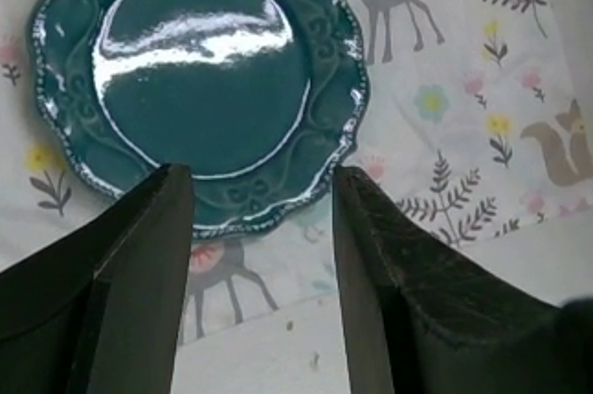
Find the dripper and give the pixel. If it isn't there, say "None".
None
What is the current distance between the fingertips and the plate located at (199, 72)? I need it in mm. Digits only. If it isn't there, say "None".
286
